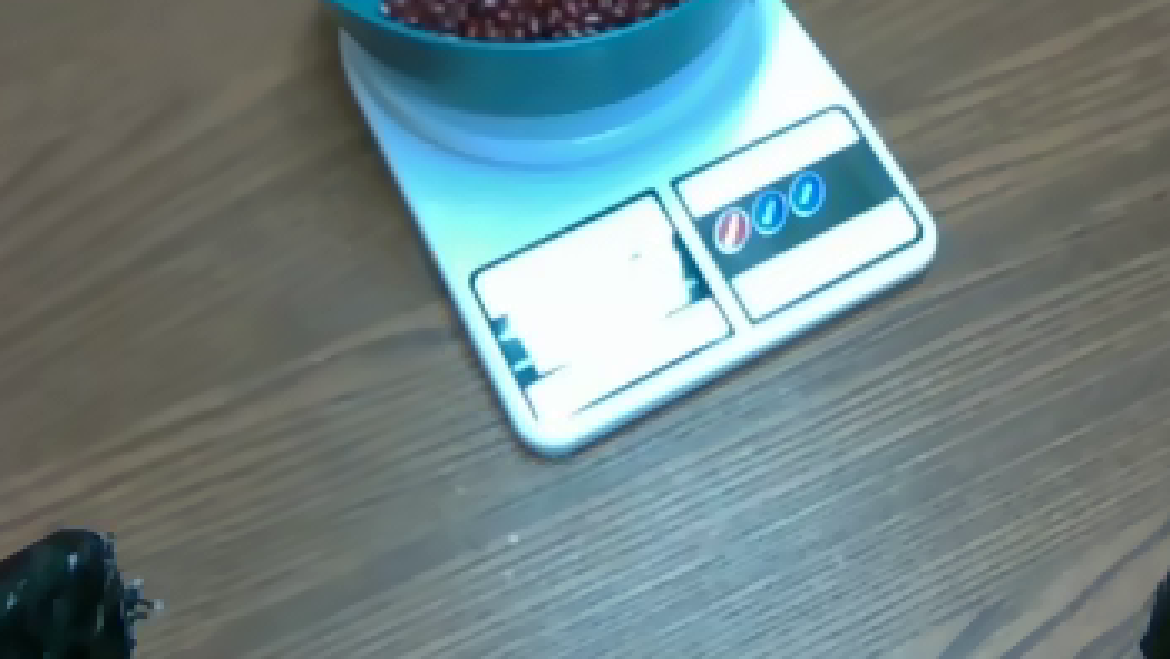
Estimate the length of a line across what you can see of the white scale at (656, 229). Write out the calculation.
Physical span ≈ 15.1 cm
Opposite edges: (432, 257), (823, 61)
Span in the image = sqrt((823 - 432)^2 + (257 - 61)^2) = 437 px
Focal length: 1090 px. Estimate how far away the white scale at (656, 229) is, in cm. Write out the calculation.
Depth = focal length * physical span / span in the image = 1090 * 15.1 / 437 = 37.7 cm
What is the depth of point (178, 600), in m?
0.320
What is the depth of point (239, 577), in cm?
32.3
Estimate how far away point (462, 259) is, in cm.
34.9
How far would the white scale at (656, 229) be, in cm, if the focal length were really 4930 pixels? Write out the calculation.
Depth = focal length * physical span / span in the image = 4930 * 15.1 / 437 = 170.4 cm
